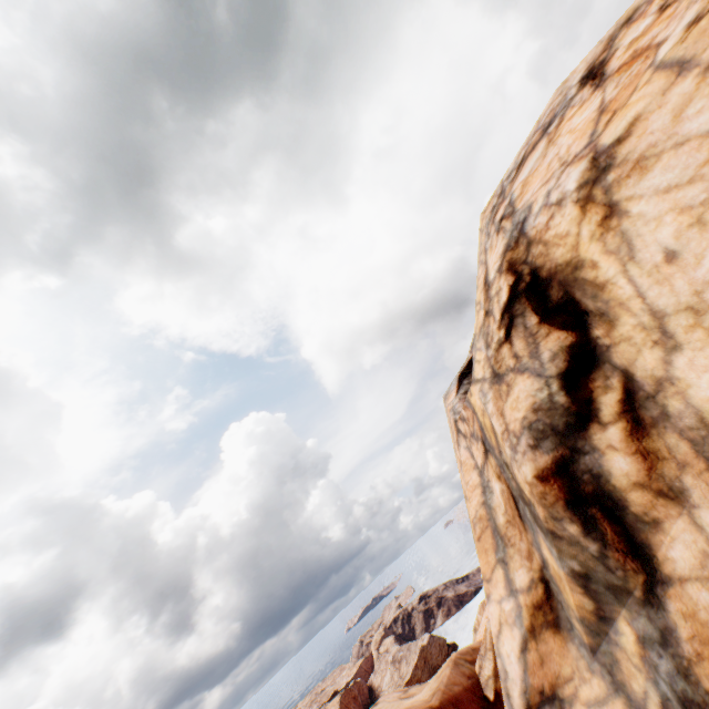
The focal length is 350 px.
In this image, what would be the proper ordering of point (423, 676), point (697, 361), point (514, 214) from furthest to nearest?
point (423, 676) → point (514, 214) → point (697, 361)

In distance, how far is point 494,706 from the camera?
10086mm

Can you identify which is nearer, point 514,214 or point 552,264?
point 552,264

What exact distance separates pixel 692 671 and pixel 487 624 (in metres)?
10.5

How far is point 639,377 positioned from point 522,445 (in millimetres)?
1461

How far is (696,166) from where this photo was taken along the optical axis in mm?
3035

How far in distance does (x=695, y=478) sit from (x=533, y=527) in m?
1.95

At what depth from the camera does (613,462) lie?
11.5 ft

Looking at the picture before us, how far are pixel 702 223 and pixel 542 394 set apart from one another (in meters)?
2.16

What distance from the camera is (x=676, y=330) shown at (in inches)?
123

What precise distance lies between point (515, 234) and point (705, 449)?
3.52 m

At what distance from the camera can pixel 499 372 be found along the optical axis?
16.6 ft

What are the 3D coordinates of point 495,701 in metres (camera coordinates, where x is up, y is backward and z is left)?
(-9.91, -10.12, -4.03)

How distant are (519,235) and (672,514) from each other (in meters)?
3.80

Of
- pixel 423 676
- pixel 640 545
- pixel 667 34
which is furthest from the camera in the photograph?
pixel 423 676

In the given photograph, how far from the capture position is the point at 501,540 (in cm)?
528

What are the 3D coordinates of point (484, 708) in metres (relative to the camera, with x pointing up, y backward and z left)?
(-10.06, -10.08, -3.70)

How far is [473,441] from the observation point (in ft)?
20.7

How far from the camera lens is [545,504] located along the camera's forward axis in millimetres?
3934

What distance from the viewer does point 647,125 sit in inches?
135

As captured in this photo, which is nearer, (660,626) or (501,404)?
(660,626)

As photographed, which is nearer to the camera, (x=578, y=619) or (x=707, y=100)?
(x=707, y=100)

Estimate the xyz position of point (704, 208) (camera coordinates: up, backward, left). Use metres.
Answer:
(1.22, -2.96, -2.92)
